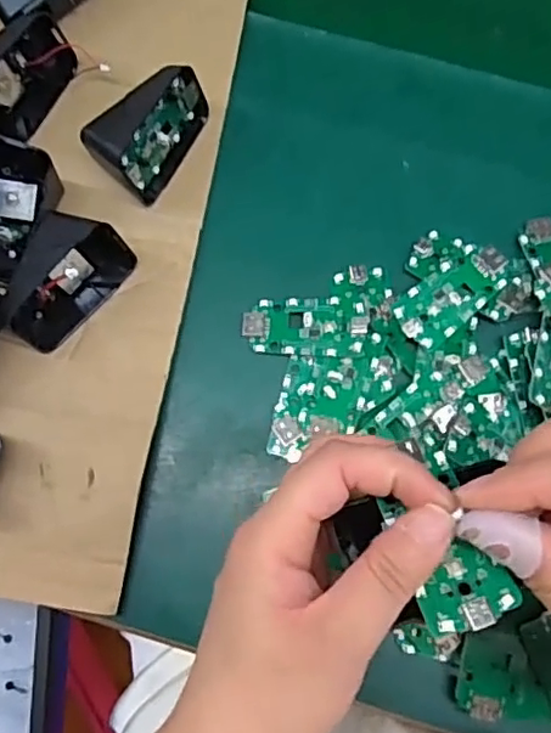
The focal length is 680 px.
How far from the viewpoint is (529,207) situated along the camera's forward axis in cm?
37.7

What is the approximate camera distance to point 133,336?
357 millimetres

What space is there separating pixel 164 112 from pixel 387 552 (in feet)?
0.869

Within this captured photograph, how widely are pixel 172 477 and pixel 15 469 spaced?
0.255ft

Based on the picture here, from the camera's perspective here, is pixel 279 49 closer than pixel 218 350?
No

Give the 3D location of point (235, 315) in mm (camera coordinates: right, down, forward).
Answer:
(-21, -27, 364)

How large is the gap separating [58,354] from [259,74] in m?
0.199

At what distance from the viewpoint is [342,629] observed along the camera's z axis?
20.3 cm

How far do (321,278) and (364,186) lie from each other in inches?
2.44

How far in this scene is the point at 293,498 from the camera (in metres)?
0.222

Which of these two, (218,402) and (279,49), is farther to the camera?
(279,49)

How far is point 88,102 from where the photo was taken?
397 millimetres

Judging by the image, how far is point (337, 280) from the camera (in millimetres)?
369

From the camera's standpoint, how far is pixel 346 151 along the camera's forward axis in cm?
39.1

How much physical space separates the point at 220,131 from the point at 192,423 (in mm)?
167

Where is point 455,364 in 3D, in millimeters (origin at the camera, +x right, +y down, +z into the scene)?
(93, -1, 350)

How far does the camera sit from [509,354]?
35.3cm

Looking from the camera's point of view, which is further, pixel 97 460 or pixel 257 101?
pixel 257 101

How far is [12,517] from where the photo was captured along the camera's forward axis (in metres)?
0.339

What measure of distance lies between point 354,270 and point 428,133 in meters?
0.098

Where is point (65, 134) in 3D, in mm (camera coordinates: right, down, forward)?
(-121, -134, 394)
